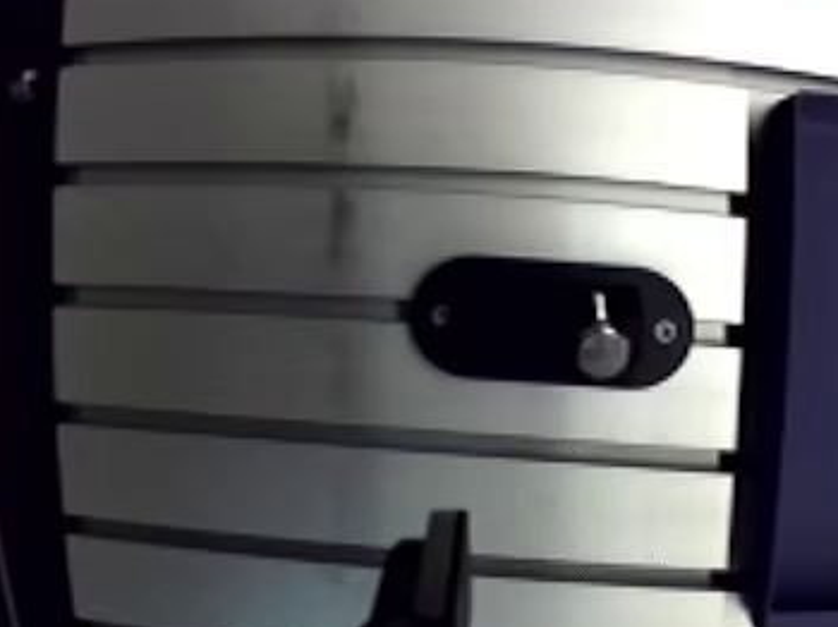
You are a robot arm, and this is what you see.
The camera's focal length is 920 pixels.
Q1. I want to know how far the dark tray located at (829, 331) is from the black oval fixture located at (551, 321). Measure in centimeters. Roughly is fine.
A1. ~11 cm

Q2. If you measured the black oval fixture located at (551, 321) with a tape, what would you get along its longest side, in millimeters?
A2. ~108 mm

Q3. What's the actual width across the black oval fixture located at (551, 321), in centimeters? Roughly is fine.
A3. ~4 cm

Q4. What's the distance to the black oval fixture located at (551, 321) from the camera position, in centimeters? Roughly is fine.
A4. ~33 cm

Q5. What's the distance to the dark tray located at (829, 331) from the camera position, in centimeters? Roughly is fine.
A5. ~34 cm

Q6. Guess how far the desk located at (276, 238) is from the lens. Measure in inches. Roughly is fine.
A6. ~13 in

